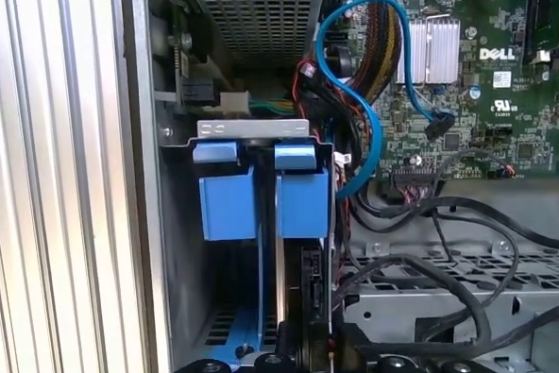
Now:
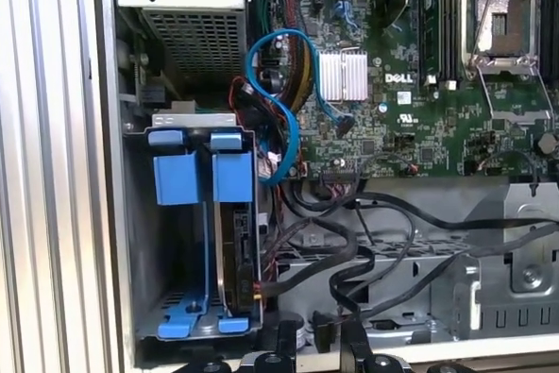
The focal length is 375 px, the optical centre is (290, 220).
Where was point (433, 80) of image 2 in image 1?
[547, 57]
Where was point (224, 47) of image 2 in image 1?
[288, 22]
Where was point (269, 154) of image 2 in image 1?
[336, 155]
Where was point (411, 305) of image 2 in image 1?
[506, 349]
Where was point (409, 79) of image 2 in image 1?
[510, 55]
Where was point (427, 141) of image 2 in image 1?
[526, 134]
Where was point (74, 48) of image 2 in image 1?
[105, 21]
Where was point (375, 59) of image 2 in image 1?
[468, 30]
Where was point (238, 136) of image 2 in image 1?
[311, 150]
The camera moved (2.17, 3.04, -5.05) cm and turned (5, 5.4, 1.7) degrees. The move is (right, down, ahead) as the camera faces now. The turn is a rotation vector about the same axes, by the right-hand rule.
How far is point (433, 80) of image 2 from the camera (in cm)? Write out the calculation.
Same point in image 1: (547, 57)
Lens distortion: small
With the camera's turn undone = (547, 57) rotated by (-5, -5.4, -1.7) degrees = (487, 96)
Disparity in x = 487 - 433 = 54 px
Pixels from centre = 487 - 290 = 197 px
Depth = (focal length · move right - pixels from centre · move ahead) / disparity = (375 · 2.17 - 197 · (-5.05)) / 54 = (813.75 - (-994.85)) / 54 = 1808.6 / 54 = 33.5 cm
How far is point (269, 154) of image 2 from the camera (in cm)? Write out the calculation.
Same point in image 1: (336, 155)
Lens distortion: small
With the camera's turn undone = (336, 155) rotated by (-5, -5.4, -1.7) degrees = (299, 188)
Disparity in y = 188 - 154 = 34 px
Pixels from centre = 188 - 220 = -32 px
Depth = (focal length · move down - pixels from centre · move ahead) / disparity = (375 · 3.04 - (-32) · (-5.05)) / 34 = (1140 - 161.6) / 34 = 978.4 / 34 = 28.8 cm
